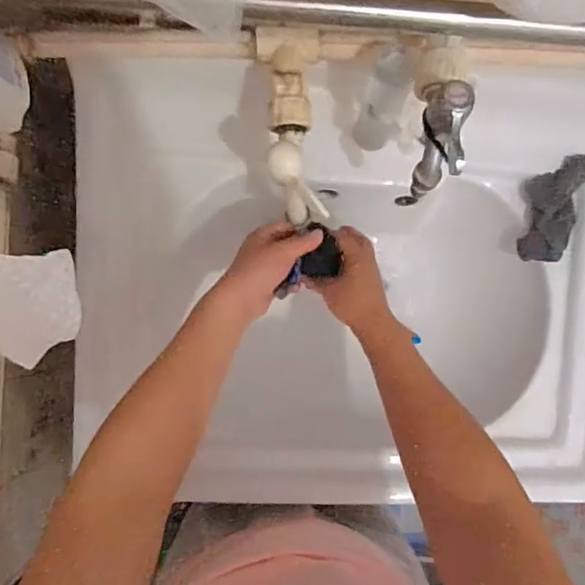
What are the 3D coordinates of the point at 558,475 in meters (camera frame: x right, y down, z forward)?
(0.315, 0.215, 0.590)

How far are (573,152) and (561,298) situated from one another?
17.0 centimetres

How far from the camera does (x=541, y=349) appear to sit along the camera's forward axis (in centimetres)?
62.6

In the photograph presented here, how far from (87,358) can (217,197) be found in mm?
217

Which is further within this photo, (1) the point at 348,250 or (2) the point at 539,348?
(2) the point at 539,348

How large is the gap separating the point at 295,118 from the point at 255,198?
16.4 centimetres

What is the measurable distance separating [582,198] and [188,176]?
17.16 inches

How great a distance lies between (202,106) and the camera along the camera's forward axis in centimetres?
56.0

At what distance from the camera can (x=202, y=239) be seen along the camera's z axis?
60.1 centimetres

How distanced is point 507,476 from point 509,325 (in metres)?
0.33

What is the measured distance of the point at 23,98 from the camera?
0.48m

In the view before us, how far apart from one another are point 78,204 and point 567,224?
1.709ft

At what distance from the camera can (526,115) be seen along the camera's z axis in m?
0.65

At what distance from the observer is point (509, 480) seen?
0.36m

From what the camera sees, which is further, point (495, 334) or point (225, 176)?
point (495, 334)

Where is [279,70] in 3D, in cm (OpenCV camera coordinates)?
(-1.0, -18.6, 48.0)

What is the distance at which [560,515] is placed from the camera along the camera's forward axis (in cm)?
144.9

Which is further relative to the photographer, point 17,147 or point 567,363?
point 567,363

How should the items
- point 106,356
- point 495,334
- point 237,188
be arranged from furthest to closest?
point 495,334, point 237,188, point 106,356

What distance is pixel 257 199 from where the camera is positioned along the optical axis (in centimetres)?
62.3

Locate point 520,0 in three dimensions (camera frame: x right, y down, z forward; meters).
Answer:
(0.113, -0.142, 0.273)

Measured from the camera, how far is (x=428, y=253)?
69.6 cm

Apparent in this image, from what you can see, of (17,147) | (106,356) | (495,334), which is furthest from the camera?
(495,334)
